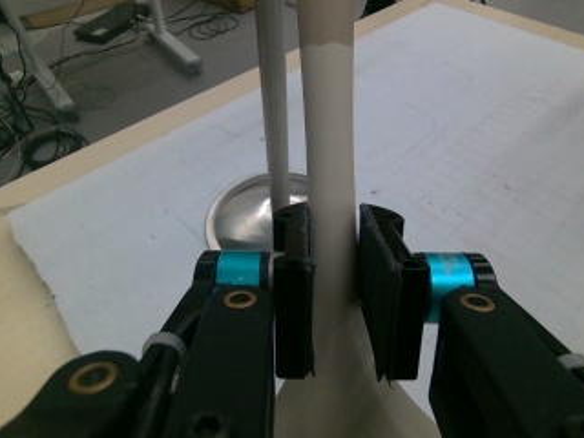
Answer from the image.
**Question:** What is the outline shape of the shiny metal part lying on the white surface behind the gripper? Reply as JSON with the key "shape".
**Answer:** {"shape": "round"}

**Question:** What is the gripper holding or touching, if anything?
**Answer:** Its jaws are around a pale, upright shaft that widens at the bottom.

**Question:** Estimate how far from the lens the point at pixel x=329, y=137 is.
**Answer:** Around 10.0 cm

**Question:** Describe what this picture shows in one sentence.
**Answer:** A black gripper with blue-green parts has its jaws on either side of a pale upright shaft, with a shiny metal item behind it on a white-covered table and cables on the floor beyond.

